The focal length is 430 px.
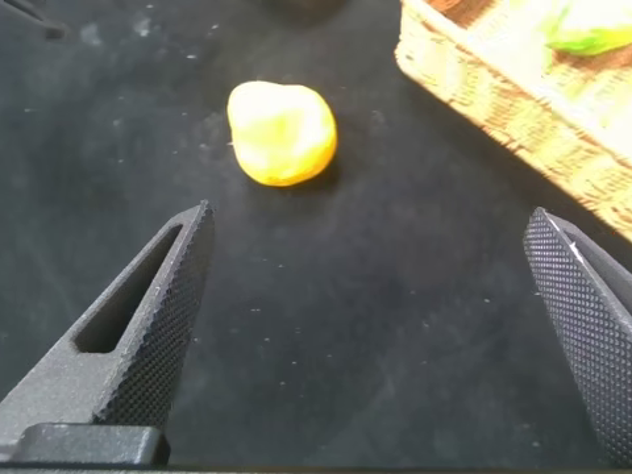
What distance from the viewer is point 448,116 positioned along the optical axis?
1.082 ft

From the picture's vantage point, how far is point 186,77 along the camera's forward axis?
37.8 centimetres

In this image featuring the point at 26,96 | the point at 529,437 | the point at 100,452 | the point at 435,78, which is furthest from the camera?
the point at 26,96

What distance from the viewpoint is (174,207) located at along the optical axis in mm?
336

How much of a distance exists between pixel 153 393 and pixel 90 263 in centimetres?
27.7

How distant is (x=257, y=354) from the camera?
288 mm

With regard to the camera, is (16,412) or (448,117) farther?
(448,117)

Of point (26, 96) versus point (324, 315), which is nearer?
point (324, 315)

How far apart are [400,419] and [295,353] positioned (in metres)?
0.079

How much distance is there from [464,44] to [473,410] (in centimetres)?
23.1

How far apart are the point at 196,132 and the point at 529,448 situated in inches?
12.97

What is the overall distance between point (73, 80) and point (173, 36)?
0.098 metres

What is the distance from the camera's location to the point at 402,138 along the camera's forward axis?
0.329 m

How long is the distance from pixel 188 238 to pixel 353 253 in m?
0.204

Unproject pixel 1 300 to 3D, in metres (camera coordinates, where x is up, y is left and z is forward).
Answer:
(-0.048, 0.233, 0.327)

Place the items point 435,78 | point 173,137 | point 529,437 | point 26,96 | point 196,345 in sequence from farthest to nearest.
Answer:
1. point 26,96
2. point 173,137
3. point 435,78
4. point 196,345
5. point 529,437

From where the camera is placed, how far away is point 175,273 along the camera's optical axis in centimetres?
10.0

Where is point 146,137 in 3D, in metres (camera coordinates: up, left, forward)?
(0.082, 0.140, 0.362)

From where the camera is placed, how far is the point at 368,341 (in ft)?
0.925

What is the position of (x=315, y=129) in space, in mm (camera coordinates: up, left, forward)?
(73, 0, 292)

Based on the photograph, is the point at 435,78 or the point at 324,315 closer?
the point at 324,315

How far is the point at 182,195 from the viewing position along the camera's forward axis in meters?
0.339

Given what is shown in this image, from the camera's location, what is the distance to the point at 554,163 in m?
0.286
